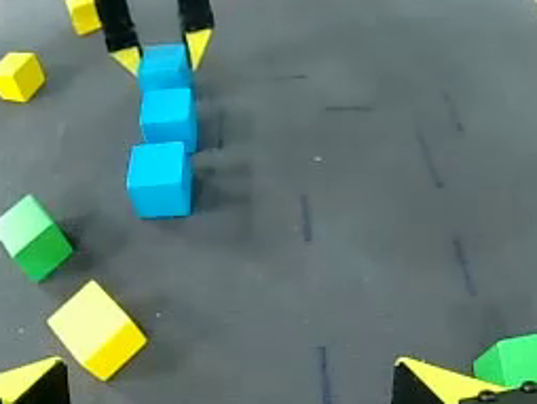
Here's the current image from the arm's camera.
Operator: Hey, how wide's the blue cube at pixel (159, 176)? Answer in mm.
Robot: 34 mm, roughly.
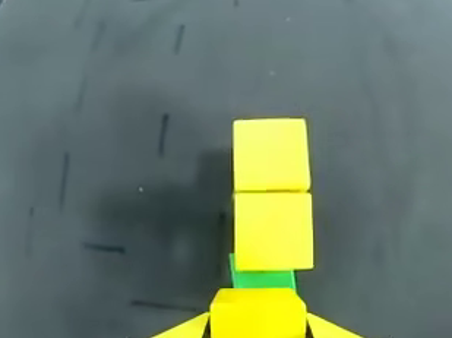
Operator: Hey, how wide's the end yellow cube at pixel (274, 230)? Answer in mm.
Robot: 30 mm, roughly.
